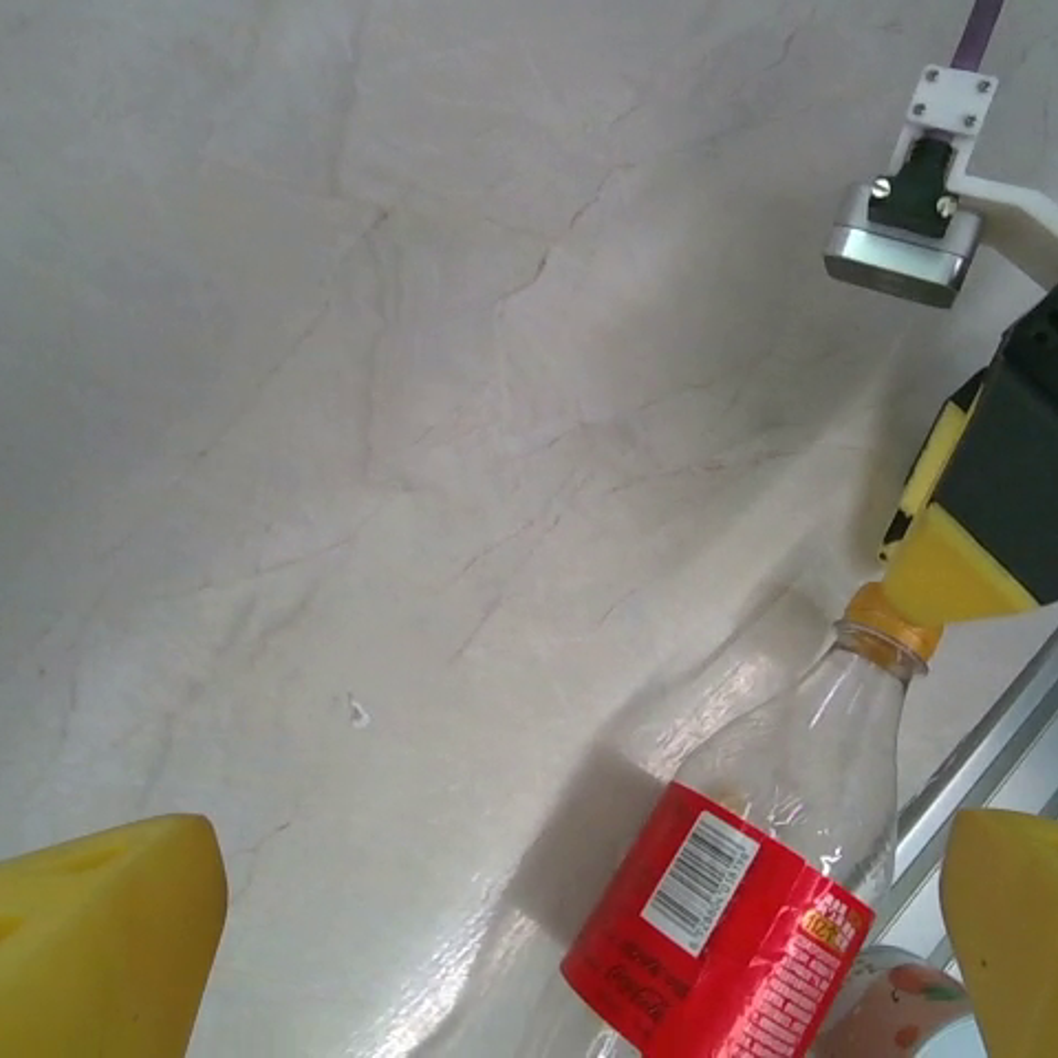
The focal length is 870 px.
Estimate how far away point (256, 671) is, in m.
0.259
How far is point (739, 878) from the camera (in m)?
0.229
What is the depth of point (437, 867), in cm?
27.0
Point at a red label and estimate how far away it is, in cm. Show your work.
Position in the image: (715, 948)
Edges: (610, 887), (824, 1015)
Size in pixels = sqrt((824 - 610)^2 + (1015 - 887)^2) = 249 px
Actual size ≈ 6.5 cm
Distance from the camera = focal length * actual size / size in pixels = 870 * 6.5 / 249 = 22.7 cm
